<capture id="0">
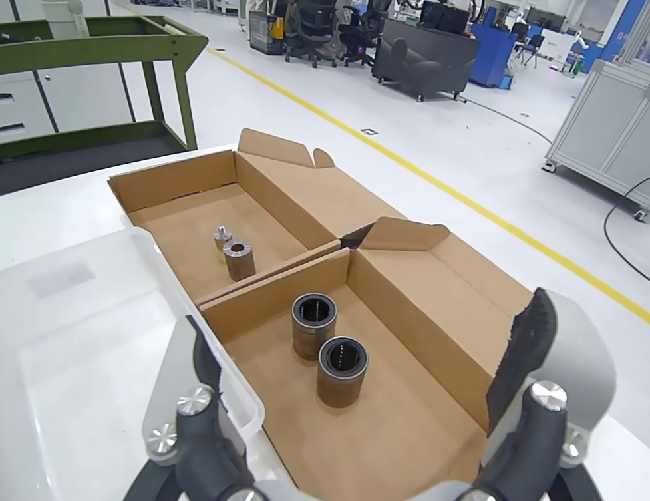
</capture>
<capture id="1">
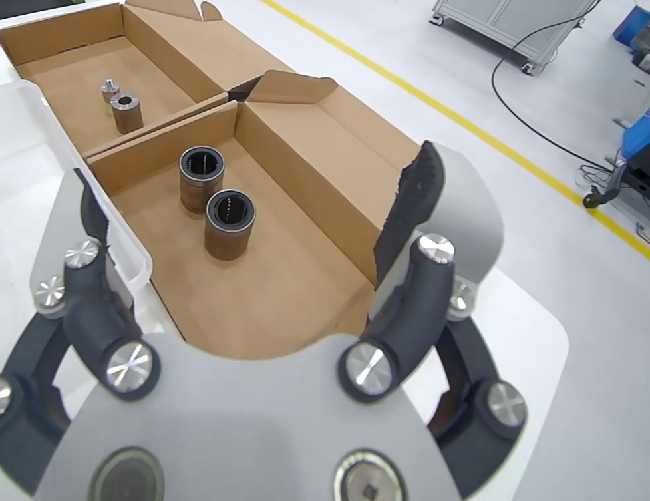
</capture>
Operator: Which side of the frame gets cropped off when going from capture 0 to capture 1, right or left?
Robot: left
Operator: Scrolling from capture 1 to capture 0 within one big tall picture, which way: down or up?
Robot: up
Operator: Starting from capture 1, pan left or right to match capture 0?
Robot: left
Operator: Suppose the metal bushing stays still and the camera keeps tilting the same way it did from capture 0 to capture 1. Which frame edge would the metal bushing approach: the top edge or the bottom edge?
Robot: the top edge
